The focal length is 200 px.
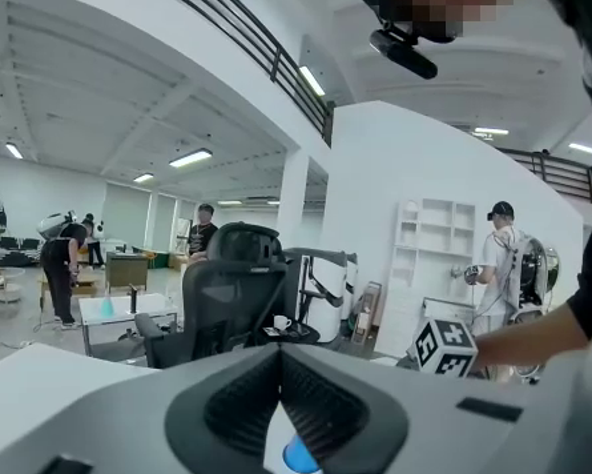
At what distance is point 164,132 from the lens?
2512 mm

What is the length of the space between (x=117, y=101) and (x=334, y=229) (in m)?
3.431

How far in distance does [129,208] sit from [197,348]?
223.64 inches

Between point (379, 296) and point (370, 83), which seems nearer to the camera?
point (379, 296)

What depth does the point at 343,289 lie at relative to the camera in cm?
190.8

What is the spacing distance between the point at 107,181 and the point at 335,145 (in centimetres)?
572.9

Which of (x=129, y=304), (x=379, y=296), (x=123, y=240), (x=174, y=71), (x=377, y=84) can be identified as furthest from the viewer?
(x=377, y=84)

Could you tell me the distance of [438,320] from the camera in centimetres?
26.0

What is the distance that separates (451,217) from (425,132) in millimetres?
1286

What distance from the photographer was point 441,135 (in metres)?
2.392

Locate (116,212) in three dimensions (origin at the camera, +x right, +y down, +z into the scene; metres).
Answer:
(-4.821, -0.723, 4.188)

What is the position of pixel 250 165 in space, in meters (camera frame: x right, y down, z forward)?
(-0.819, -1.328, 3.542)

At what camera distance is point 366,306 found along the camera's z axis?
2.200m

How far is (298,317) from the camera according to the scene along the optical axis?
1733mm

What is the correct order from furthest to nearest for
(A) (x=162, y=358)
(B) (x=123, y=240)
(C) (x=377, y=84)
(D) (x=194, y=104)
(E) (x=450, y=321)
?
(C) (x=377, y=84) > (B) (x=123, y=240) > (D) (x=194, y=104) > (A) (x=162, y=358) > (E) (x=450, y=321)

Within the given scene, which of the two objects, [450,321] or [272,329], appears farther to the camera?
[272,329]

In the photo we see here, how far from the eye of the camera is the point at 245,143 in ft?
9.646

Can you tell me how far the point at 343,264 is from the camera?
1.902 meters

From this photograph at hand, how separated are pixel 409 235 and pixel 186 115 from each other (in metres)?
3.196

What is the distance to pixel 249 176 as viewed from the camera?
4436mm

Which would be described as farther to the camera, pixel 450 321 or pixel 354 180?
pixel 354 180

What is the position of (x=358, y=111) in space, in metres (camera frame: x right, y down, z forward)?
(1.086, -2.116, 3.063)

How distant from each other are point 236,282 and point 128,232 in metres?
5.704
